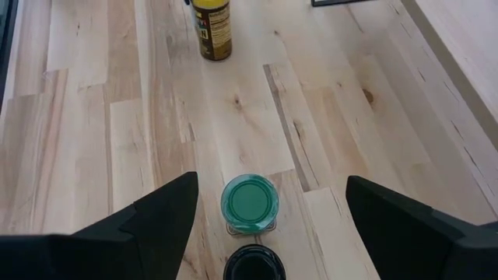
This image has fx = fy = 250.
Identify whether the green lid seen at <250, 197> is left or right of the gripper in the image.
left
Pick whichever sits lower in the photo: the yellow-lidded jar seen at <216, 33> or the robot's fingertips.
the robot's fingertips
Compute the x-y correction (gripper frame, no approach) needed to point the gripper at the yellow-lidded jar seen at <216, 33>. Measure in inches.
2.1 inches to the left; 2.8 inches up
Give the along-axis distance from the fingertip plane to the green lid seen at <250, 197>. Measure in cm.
7.2 centimetres
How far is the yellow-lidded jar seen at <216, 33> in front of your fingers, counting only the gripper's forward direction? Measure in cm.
26.0 centimetres
